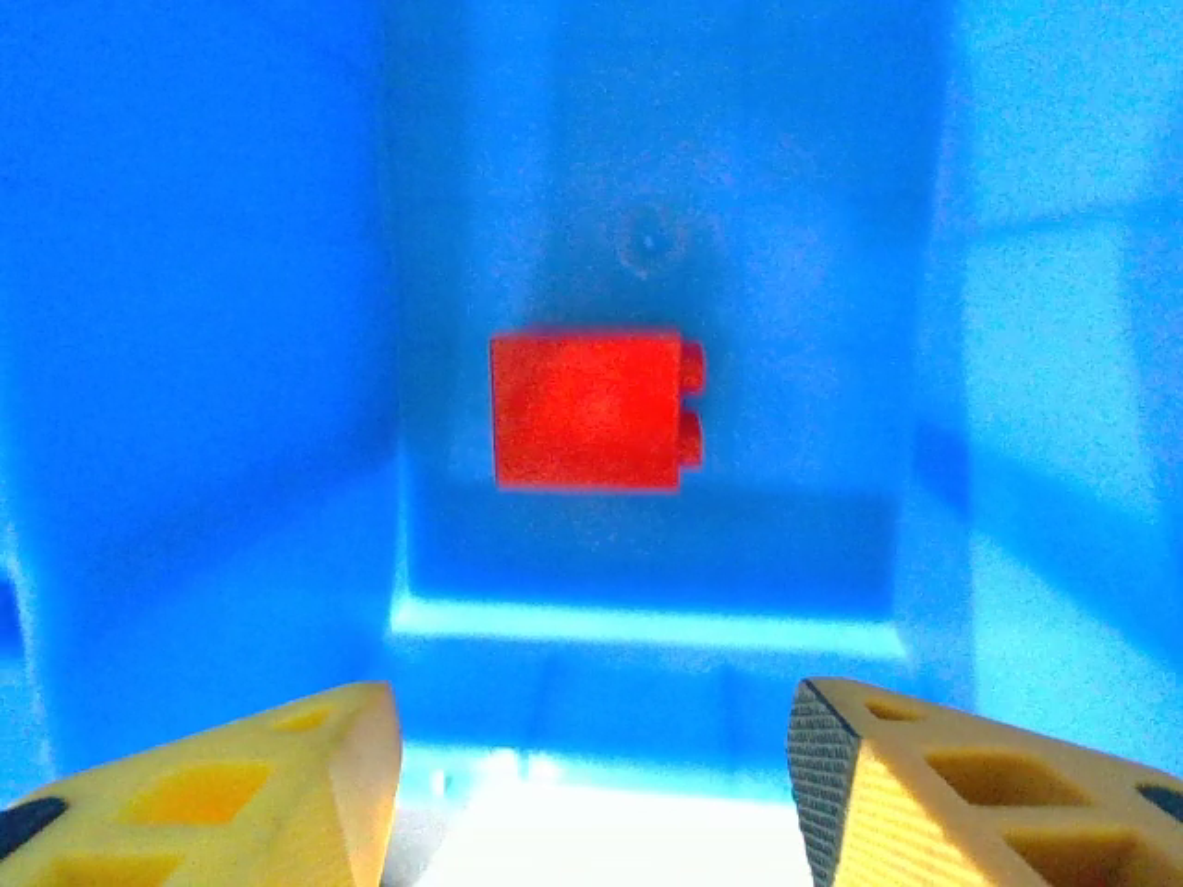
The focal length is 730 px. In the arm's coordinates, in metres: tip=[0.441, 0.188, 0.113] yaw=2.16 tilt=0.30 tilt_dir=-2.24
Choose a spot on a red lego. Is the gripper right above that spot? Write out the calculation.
Red lego: pixel (588, 413)
Spot straight below the gripper: (627, 523)
Gap right in the picture ≈ -0.006 m
Gap up in the picture ≈ 0.032 m
Picture right, in the arm's axes = (cos(yaw), sin(yaw)) = (cos(2.16), sin(2.16)) = (-0.556, 0.831)
Picture up, in the arm's axes = (-sin(yaw), cos(yaw)) = (-0.831, -0.556)
Move = gap right * picture right + gap up * picture up = -0.006 * (-0.556, 0.831) + 0.032 * (-0.831, -0.556) = (-0.023, -0.023) m
New position = tip + move = (0.441, 0.188) + (-0.023, -0.023) = (0.418, 0.165) m
Distance to move = sqrt((-0.023)^2 + (-0.023)^2) = 0.033 m
Lined up (within 0.02 m)? 0.033 >= 0.02, so no
